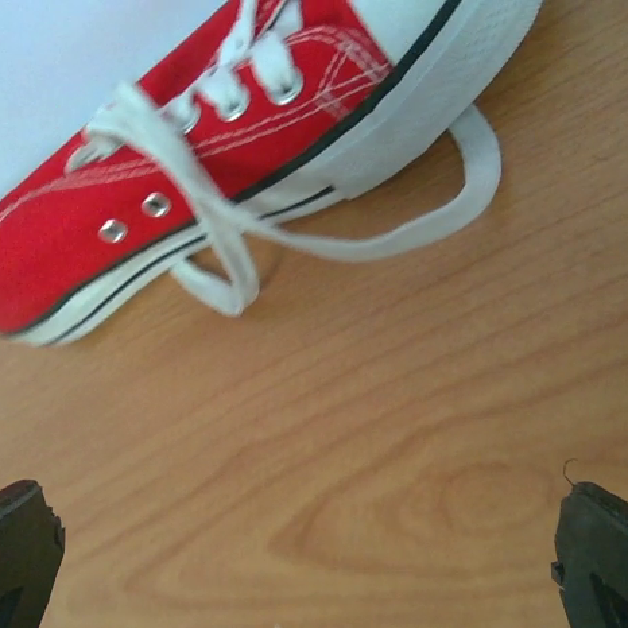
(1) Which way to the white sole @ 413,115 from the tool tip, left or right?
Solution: right
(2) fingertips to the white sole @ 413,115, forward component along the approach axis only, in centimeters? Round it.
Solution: 8 cm
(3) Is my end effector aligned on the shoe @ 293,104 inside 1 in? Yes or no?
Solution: no
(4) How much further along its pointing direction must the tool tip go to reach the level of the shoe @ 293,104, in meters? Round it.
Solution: 0.08 m
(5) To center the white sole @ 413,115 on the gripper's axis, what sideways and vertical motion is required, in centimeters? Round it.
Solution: right 3 cm, up 6 cm
